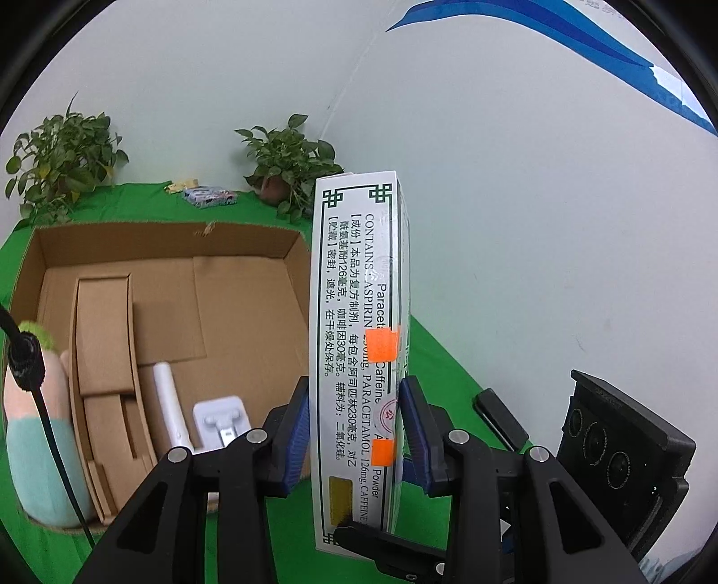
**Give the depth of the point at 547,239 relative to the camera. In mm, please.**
Approximately 493 mm.

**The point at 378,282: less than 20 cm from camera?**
Yes.

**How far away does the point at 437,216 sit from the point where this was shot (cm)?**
Approximately 69.3 cm.

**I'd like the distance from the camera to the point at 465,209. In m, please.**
Approximately 0.633 m.

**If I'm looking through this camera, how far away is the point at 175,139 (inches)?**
Approximately 28.7 in.

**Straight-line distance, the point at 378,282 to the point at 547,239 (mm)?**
Approximately 575 mm.

